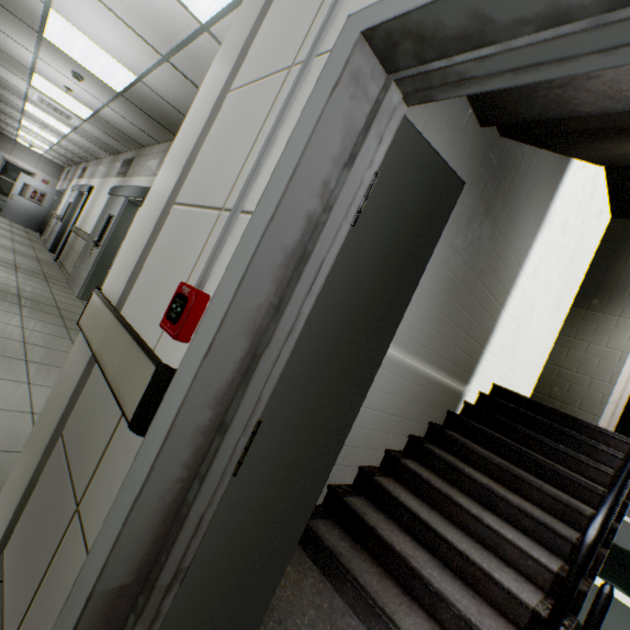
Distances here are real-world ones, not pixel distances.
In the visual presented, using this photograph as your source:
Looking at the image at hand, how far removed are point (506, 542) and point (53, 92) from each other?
9.29m

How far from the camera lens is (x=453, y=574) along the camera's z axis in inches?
91.1

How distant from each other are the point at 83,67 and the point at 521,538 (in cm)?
714

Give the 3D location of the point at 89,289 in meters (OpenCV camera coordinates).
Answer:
(-4.32, -0.49, 6.56)

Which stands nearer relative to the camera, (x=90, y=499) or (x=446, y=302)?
(x=90, y=499)

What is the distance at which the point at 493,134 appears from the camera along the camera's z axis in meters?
2.90

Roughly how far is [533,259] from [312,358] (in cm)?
418

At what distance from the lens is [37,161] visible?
53.8 feet

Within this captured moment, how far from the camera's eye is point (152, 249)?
1.37 m

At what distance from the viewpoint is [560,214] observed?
440 cm

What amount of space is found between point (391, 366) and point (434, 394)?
937 mm

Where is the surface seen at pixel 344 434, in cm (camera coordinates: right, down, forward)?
(10, 40, 120)

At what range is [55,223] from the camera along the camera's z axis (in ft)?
40.9

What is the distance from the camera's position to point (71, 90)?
5774 mm

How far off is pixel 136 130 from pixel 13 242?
20.1ft

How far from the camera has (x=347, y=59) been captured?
0.85 m

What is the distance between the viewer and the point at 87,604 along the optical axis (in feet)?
2.62

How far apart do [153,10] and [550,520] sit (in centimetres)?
517

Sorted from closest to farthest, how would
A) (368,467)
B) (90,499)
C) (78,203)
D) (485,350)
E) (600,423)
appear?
(90,499), (368,467), (485,350), (600,423), (78,203)

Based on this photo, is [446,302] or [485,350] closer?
[446,302]

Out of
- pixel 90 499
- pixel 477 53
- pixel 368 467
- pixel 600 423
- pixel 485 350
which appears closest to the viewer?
pixel 477 53

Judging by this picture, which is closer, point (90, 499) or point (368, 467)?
point (90, 499)

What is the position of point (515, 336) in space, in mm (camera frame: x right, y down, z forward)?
(2545, 273, 4572)
